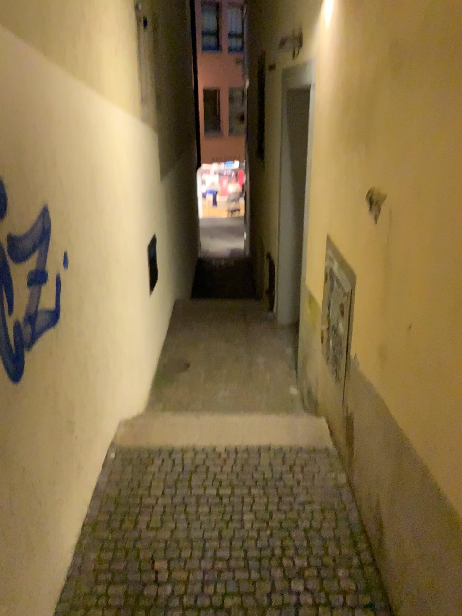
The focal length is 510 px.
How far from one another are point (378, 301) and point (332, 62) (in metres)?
1.75

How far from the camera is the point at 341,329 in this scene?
114 inches

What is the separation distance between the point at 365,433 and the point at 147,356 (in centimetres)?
259

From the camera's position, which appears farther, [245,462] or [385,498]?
[245,462]

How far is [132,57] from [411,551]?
3.65 m

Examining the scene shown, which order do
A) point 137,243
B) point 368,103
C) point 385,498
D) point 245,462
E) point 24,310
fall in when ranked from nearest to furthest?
1. point 24,310
2. point 385,498
3. point 368,103
4. point 245,462
5. point 137,243

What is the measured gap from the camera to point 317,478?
274cm

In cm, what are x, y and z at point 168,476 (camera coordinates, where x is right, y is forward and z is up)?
(-34, 281, -96)

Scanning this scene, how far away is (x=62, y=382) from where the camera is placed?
219 centimetres

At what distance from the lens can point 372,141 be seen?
2.24 m

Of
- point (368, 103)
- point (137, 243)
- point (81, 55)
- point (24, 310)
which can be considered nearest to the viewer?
point (24, 310)

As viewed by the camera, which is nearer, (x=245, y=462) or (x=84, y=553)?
(x=84, y=553)

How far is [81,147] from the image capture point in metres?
2.55

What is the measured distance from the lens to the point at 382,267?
212cm

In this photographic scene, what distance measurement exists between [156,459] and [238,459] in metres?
0.48

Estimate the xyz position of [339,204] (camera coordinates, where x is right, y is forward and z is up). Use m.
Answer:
(0.63, 2.95, 0.56)

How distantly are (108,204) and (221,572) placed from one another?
2.09 meters

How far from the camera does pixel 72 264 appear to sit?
2.33 meters

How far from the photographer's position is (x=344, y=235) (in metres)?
2.83

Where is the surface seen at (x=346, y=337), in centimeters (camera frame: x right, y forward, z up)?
(63, 279, -19)

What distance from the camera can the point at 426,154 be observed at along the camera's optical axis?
1.63 metres

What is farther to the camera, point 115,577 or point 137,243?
point 137,243

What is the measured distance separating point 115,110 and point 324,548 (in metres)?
2.87
